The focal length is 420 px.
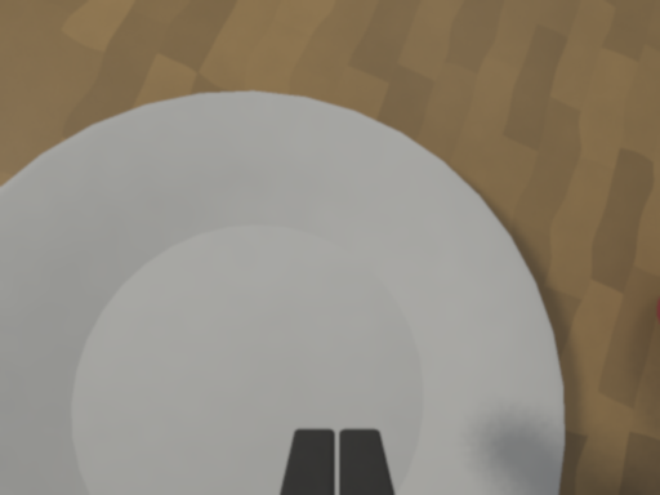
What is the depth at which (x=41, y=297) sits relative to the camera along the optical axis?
0.150 m

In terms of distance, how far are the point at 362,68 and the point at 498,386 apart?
145 mm

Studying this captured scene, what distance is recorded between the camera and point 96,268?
0.512 feet

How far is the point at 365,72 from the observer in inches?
7.51

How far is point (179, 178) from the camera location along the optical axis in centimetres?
16.1

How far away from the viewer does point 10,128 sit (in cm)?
16.7

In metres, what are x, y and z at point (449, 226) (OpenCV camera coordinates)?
(0.047, -0.008, 0.168)

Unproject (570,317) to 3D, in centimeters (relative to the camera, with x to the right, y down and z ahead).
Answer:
(10.5, 3.1, 18.5)

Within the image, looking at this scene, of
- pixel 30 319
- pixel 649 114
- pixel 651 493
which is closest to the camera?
pixel 30 319

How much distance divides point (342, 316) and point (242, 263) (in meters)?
0.044

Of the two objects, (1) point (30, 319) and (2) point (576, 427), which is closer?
(1) point (30, 319)

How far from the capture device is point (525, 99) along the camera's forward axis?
19.9 centimetres

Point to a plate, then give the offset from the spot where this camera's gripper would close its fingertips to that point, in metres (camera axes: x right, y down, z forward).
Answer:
[263,308], offset (-0.027, -0.021, 0.076)

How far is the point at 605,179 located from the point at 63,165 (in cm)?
22.7

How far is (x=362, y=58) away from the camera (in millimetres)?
192

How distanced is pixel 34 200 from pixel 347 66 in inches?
5.32

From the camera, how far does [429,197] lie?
6.60 inches

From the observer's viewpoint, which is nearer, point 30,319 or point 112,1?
point 30,319
